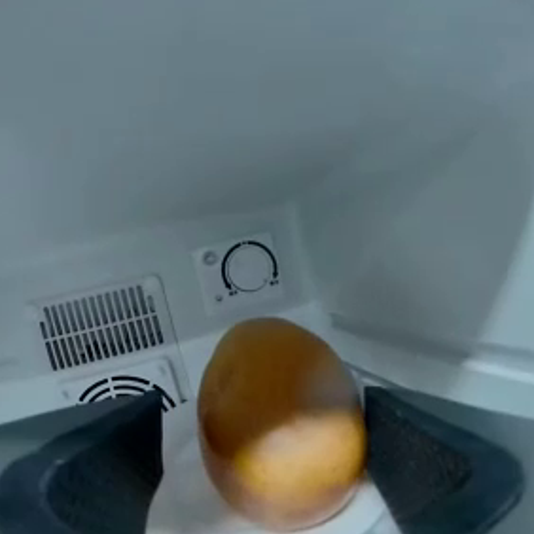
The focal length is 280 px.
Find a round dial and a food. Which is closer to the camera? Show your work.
Round dial: pixel (250, 267), depth ≈ 22.8 cm
Food: pixel (279, 413), depth ≈ 6.9 cm
Comparison: 6.9 < 22.8
Closer to the camera: food
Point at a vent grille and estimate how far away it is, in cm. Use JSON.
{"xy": [116, 322], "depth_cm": 19.2}
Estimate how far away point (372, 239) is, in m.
0.160
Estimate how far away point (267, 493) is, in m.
0.063
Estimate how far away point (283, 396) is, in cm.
7.3
